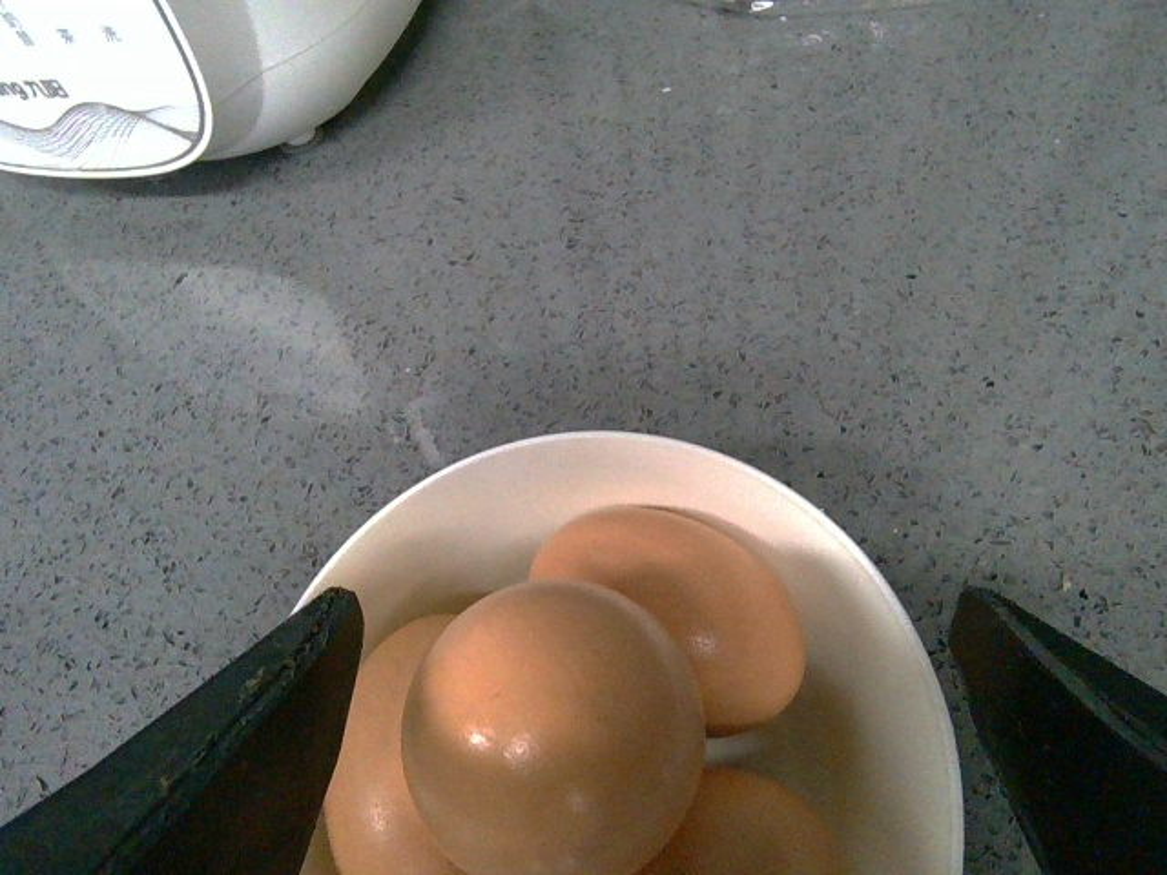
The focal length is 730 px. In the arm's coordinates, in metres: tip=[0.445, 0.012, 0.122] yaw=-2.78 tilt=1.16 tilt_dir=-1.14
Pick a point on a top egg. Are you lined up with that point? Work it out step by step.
Top egg: pixel (549, 731)
Going straight down, the gripper lands at: (642, 609)
Error right in the image ~ -0.010 m
Error up in the image ~ -0.019 m
Image right, in the arm's axes = (cos(yaw), sin(yaw)) = (cos(-2.78), sin(-2.78)) = (-0.935, -0.354)
Image up, in the arm's axes = (-sin(yaw), cos(yaw)) = (0.354, -0.935)
Move = error right * image right + error up * image up = -0.010 * (-0.935, -0.354) + (-0.019) * (0.354, -0.935) = (0.003, 0.021) m
New position = tip + move = (0.445, 0.012) + (0.003, 0.021) = (0.448, 0.033) m
Length of the move = sqrt(0.003**2 + 0.021**2) = 0.021 m
Lined up (within 0.02 m)? 0.021 >= 0.02, so no
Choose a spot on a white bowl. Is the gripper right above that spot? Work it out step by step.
White bowl: pixel (876, 693)
Going straight down, the gripper lands at: (642, 609)
Error right in the image ~ 0.036 m
Error up in the image ~ -0.003 m
Image right, in the arm's axes = (cos(yaw), sin(yaw)) = (cos(-2.78), sin(-2.78)) = (-0.935, -0.354)
Image up, in the arm's axes = (-sin(yaw), cos(yaw)) = (0.354, -0.935)
Move = error right * image right + error up * image up = 0.036 * (-0.935, -0.354) + (-0.003) * (0.354, -0.935) = (-0.035, -0.010) m
New position = tip + move = (0.445, 0.012) + (-0.035, -0.010) = (0.410, 0.002) m
Length of the move = sqrt((-0.035)**2 + (-0.010)**2) = 0.036 m
Lined up (within 0.02 m)? 0.036 >= 0.02, so no
